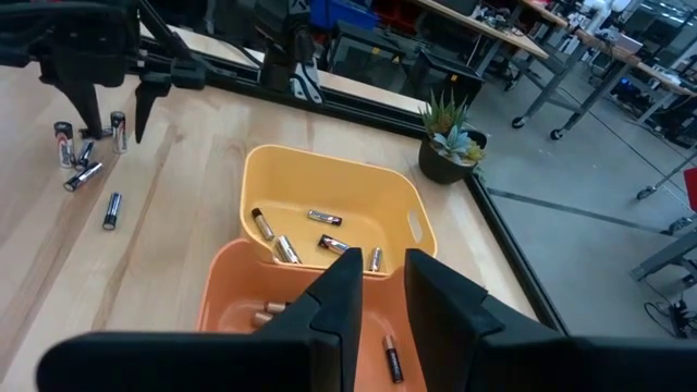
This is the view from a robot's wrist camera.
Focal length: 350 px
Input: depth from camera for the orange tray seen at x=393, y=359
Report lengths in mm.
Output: Looks like 330 mm.
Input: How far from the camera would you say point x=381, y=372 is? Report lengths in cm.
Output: The depth is 32.5 cm.
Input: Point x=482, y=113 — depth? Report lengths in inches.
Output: Estimated at 131.4 in.
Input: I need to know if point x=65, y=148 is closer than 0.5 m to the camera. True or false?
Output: true
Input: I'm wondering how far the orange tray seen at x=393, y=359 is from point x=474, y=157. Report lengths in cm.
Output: My estimate is 36.1 cm.
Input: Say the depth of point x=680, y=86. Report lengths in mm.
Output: About 3874 mm.
